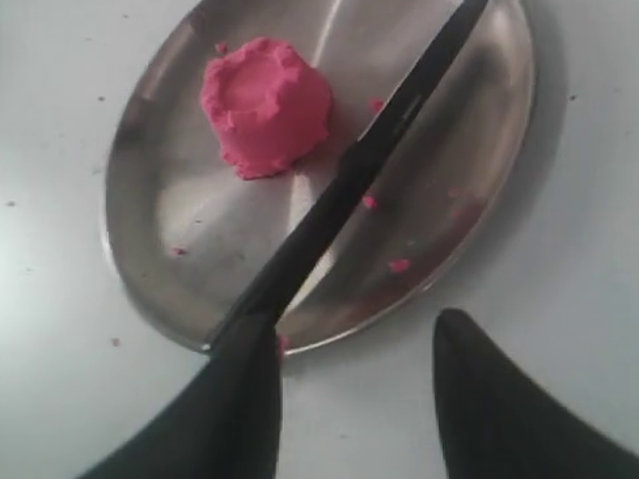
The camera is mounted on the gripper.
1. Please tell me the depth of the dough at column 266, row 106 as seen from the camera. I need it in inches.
12.7
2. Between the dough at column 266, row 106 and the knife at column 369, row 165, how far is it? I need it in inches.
2.5
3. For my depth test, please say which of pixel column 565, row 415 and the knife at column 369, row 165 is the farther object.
knife at column 369, row 165
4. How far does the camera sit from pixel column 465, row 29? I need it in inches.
12.5
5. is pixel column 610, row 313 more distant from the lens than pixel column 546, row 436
yes
